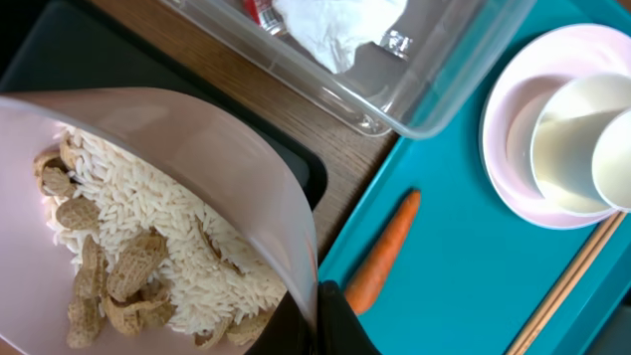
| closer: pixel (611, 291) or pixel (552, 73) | pixel (552, 73) |
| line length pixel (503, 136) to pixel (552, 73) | 2.9 inches |
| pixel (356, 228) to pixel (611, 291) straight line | 11.4 inches |
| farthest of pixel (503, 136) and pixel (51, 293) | pixel (503, 136) |
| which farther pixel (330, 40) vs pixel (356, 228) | pixel (356, 228) |
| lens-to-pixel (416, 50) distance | 11.2 inches |
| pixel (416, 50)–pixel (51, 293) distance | 11.5 inches |
